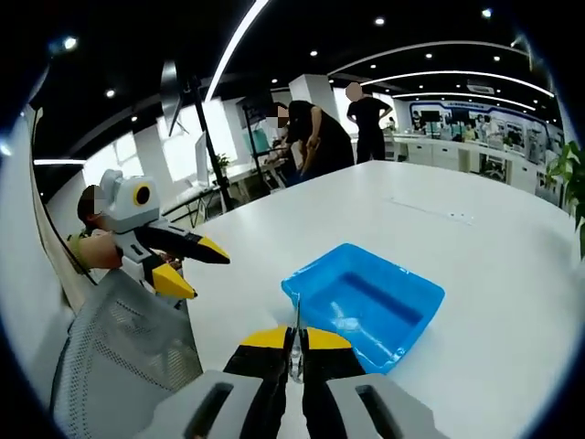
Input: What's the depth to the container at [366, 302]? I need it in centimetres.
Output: Approx. 23.7 centimetres.
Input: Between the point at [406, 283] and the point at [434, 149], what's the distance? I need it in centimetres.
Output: Approx. 252.3 centimetres.
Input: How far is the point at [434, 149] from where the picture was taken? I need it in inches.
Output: Approx. 70.1 inches.
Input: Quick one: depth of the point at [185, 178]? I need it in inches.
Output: Approx. 143.2 inches.
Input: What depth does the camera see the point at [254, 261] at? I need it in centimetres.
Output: Approx. 39.2 centimetres.
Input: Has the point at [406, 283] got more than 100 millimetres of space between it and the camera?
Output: Yes.
